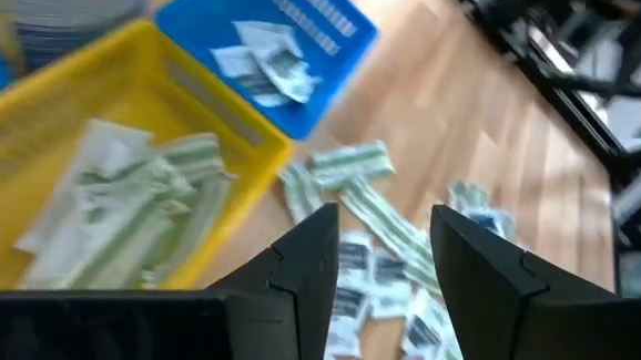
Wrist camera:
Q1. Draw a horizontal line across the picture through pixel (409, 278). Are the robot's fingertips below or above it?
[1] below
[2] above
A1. [2]

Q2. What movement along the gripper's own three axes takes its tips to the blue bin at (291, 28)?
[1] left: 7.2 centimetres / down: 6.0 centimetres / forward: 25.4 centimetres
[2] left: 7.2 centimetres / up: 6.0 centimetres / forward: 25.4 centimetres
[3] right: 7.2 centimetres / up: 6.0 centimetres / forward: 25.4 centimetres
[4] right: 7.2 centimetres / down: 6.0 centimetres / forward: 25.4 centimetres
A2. [2]

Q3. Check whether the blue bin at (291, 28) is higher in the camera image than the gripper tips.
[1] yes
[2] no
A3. [1]

